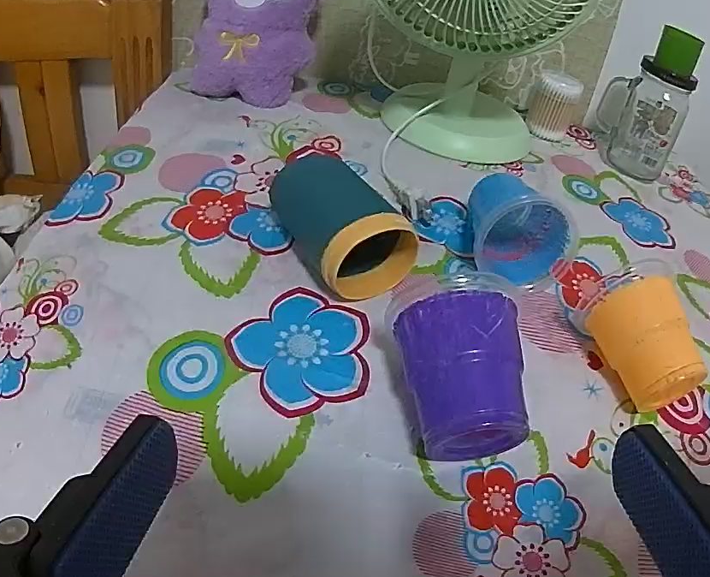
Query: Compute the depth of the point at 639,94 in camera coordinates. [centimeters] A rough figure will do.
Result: 51 cm
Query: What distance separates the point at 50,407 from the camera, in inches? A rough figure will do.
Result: 10 in
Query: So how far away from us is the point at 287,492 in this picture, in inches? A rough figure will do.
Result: 10 in
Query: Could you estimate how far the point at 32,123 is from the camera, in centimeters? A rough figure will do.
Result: 63 cm
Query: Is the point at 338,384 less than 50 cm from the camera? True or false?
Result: true
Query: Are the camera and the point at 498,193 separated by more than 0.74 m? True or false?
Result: false
